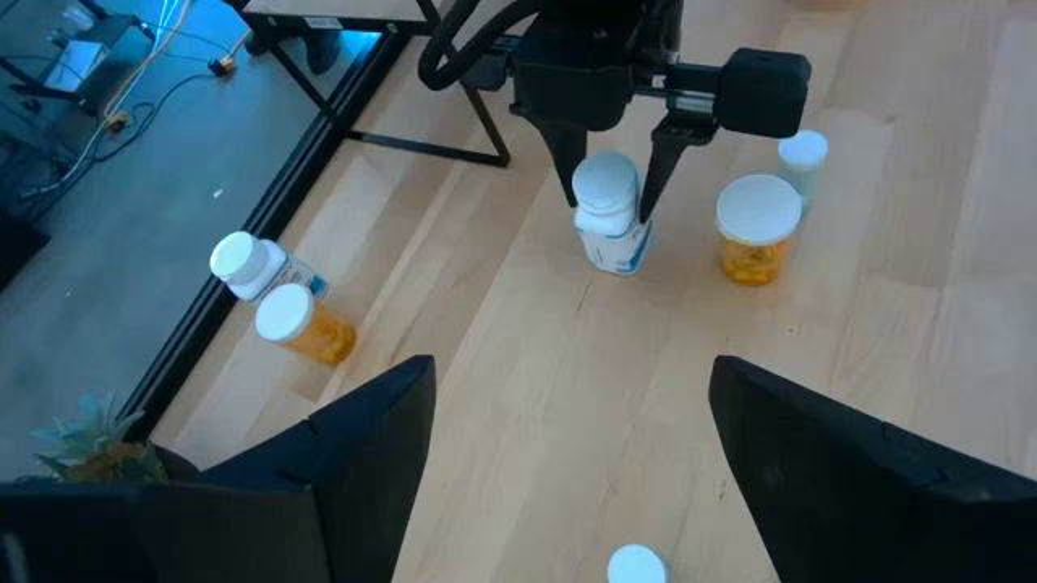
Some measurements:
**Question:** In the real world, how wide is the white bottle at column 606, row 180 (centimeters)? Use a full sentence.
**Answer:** A gripper closing on the white bottle at column 606, row 180 needs an opening of about 4 cm.

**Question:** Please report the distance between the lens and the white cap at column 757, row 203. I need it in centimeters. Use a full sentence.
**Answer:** The distance from the camera to the white cap at column 757, row 203 is 30 cm.

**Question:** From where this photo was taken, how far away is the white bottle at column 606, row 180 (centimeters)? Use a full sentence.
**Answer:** Looking through the camera, the white bottle at column 606, row 180 is about 32 cm away.

